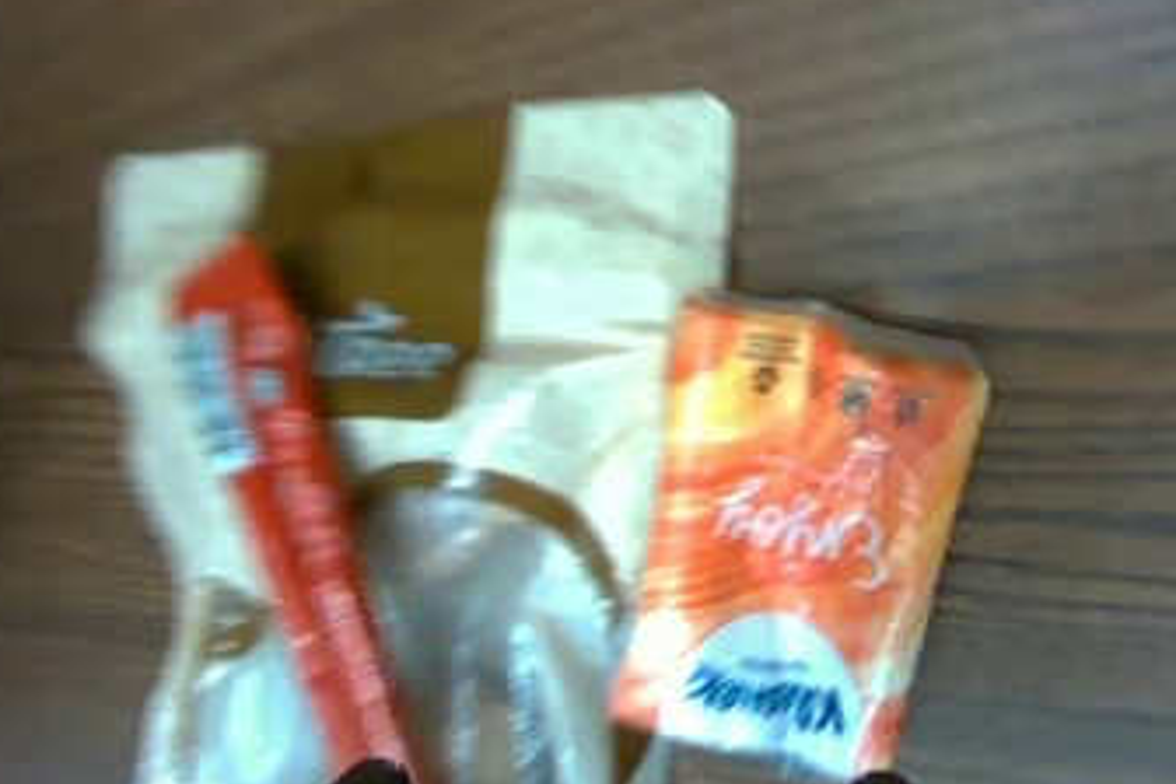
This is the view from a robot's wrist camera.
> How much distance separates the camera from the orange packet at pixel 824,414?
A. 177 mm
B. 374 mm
A. 177 mm
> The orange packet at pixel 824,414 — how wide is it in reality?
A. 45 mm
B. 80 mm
A. 45 mm
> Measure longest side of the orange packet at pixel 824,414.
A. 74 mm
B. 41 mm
A. 74 mm
